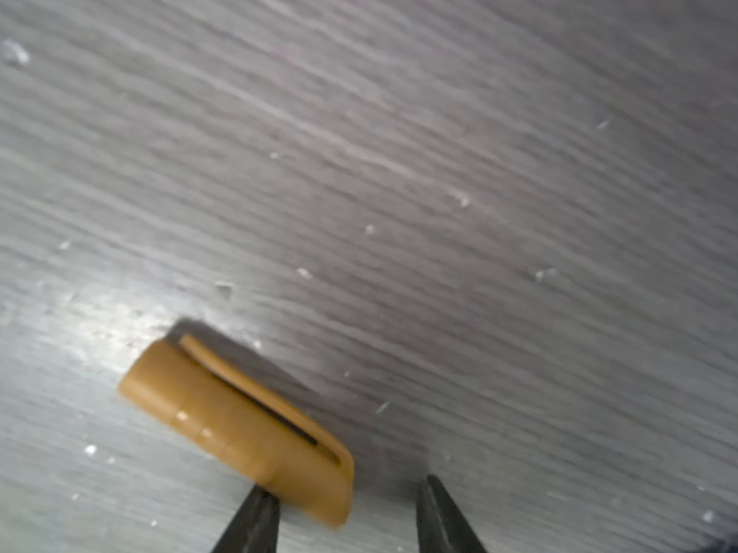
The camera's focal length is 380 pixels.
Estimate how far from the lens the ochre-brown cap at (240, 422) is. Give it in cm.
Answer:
Around 8.3 cm
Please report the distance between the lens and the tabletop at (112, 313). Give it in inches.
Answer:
Around 3.3 in
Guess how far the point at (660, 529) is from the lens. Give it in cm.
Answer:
Around 10.5 cm
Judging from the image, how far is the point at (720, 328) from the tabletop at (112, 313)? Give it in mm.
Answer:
Around 142 mm
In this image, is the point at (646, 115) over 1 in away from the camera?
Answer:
Yes
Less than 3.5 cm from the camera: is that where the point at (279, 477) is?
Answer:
No
